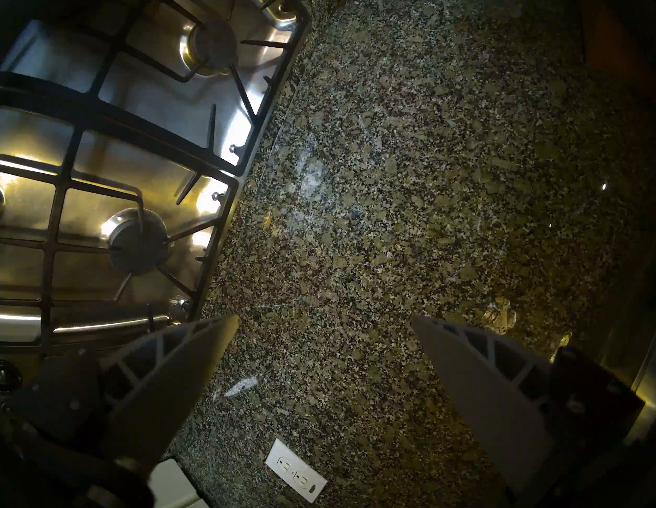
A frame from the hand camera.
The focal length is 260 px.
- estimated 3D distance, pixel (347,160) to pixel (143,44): 30.7 cm
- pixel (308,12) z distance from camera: 35.8 cm
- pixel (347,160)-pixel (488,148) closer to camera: Pixel (488,148)
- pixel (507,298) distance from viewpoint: 27.5 cm
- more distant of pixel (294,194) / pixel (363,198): Pixel (294,194)
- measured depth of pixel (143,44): 22.2 cm
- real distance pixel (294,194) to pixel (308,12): 31.3 cm
